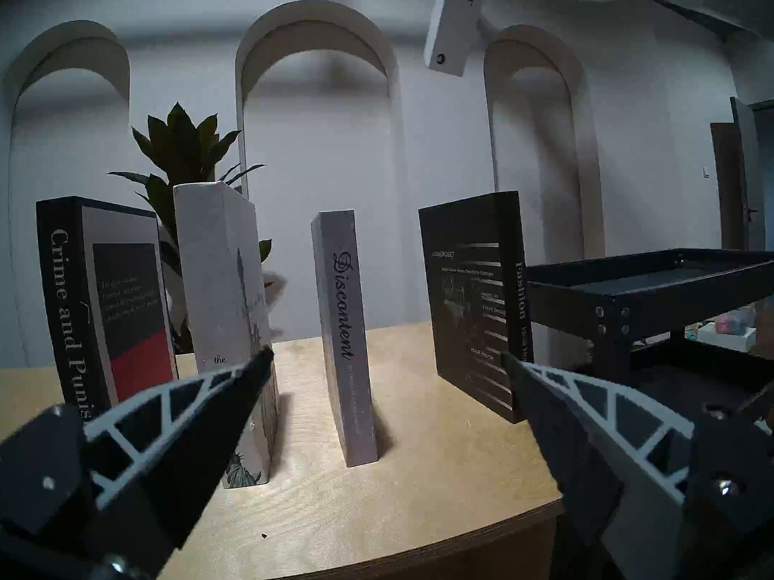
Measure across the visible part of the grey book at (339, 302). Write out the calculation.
Actual size ≈ 23.8 cm
Edges: (331, 211), (356, 465)
Size in pixels = √((356 − 331)² + (465 − 211)²) = 255 px
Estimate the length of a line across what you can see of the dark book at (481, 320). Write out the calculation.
Actual size ≈ 24.8 cm
Edges: (467, 198), (492, 409)
Size in pixels = √((492 − 467)² + (409 − 198)²) = 212 px
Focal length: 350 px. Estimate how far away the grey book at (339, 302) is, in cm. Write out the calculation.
Depth = focal length × actual size ÷ size in pixels = 350 × 23.8 ÷ 255 = 32.7 cm
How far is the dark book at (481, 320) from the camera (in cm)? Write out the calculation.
Depth = focal length × actual size ÷ size in pixels = 350 × 24.8 ÷ 212 = 40.9 cm
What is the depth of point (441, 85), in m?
1.76
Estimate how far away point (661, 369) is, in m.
0.66
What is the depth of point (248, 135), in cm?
170.1
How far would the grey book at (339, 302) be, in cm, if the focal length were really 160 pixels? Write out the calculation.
Depth = focal length × actual size ÷ size in pixels = 160 × 23.8 ÷ 255 = 14.9 cm
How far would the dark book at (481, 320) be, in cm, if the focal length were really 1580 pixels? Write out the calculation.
Depth = focal length × actual size ÷ size in pixels = 1580 × 24.8 ÷ 212 = 184.8 cm
